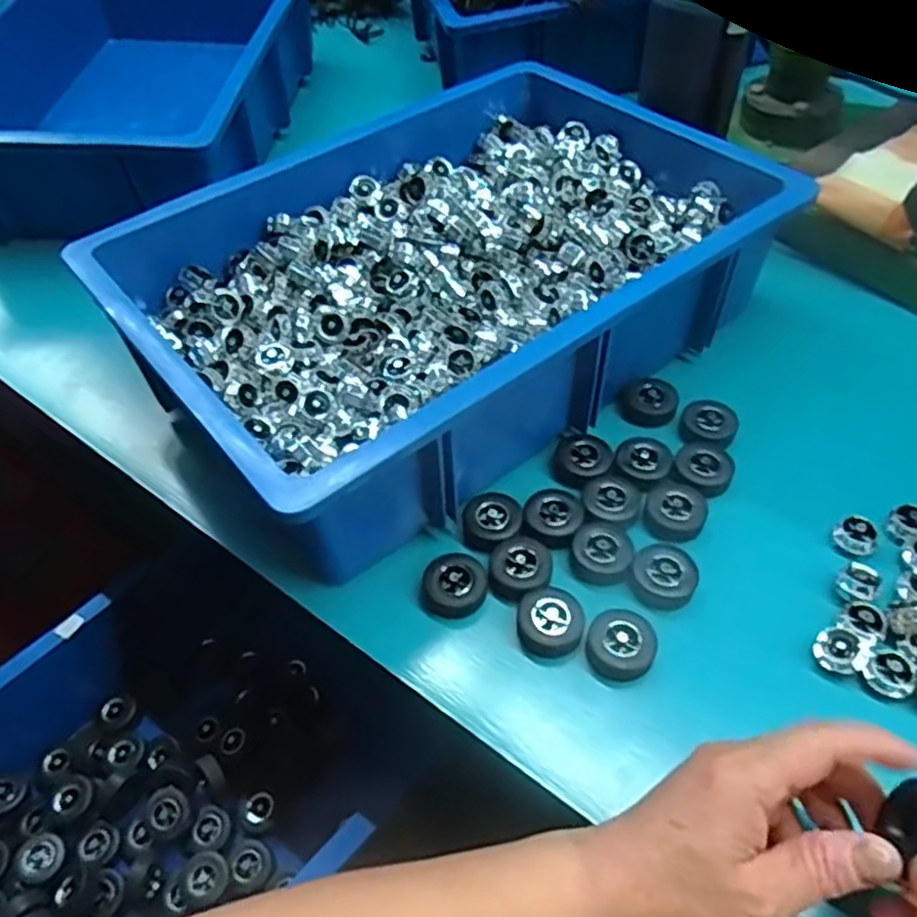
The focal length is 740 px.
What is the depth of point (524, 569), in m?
0.435
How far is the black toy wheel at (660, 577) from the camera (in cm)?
43.2
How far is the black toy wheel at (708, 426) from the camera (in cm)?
51.3
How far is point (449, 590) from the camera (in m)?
0.430
